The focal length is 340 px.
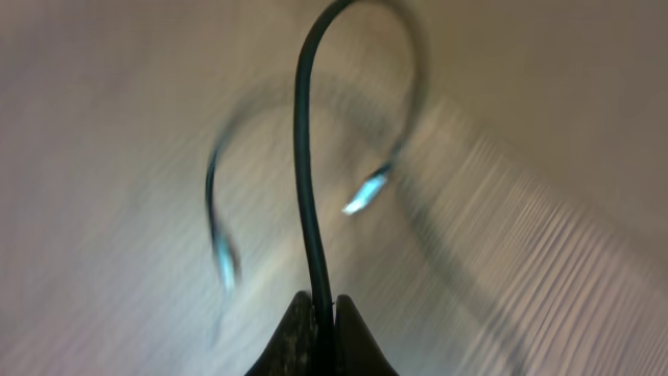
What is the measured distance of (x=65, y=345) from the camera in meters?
0.231

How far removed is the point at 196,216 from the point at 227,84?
0.108 meters

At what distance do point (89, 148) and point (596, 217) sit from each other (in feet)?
1.344

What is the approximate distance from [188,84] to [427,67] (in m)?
0.198

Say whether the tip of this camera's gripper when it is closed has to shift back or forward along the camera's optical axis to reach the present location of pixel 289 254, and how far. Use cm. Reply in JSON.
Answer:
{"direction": "forward", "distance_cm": 15.9}

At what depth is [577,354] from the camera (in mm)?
260

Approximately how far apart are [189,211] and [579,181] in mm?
317

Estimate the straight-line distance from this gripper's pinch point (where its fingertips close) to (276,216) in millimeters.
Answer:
168

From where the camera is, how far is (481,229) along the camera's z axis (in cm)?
27.0

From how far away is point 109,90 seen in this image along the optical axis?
0.864 ft

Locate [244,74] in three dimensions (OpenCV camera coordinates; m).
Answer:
(-0.070, -0.090, 0.275)

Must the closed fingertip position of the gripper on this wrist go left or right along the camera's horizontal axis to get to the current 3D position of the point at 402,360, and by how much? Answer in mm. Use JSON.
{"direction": "right", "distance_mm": 52}

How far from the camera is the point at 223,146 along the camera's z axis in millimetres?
263

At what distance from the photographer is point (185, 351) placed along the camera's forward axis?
23.7 cm

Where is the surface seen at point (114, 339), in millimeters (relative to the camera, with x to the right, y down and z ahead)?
(-151, 107, 234)

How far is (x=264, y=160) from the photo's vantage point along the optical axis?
264 mm

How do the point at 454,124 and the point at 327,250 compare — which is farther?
the point at 454,124

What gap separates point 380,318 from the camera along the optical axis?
0.252 meters

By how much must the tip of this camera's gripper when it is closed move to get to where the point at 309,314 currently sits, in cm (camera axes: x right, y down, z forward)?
(-0.5, -0.5, -1.6)

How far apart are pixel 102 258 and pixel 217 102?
0.142 meters

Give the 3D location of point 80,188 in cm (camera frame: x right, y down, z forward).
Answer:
(-18.6, 0.2, 24.9)

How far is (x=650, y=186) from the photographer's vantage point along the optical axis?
284 millimetres

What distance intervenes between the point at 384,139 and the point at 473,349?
0.174 meters

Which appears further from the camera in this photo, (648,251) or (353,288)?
(648,251)

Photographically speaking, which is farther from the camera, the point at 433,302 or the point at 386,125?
the point at 386,125
